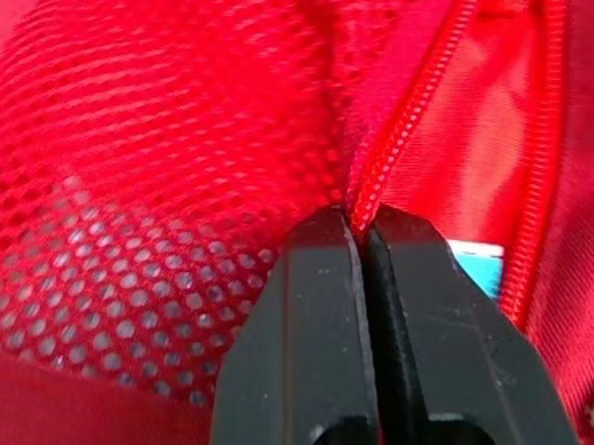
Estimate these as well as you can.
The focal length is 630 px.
### Where along the depth axis is the spot at (292,301), counting from the camera, in mm? No need to be exact.
68

### Seen from the camera, which is farther off, the spot at (551,231) or the spot at (212,351)?
spot at (551,231)

### Checking: how far is the spot at (71,434) from my camera right now, in mm? No need to be exact.
92

